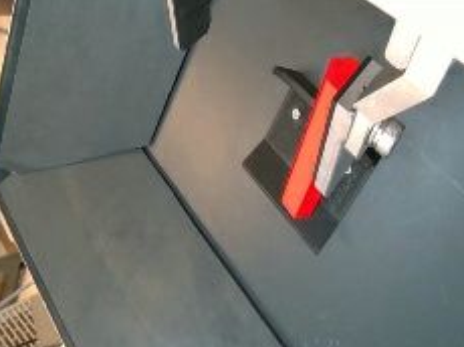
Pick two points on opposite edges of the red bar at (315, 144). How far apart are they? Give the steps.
Real size ≈ 15.0 cm
Opposite edges: (294, 218), (341, 59)
Apparent size = √((341 - 294)² + (218 - 59)²) = 166 px
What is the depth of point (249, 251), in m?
0.435
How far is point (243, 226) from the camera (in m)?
0.437
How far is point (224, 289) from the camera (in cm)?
43.5
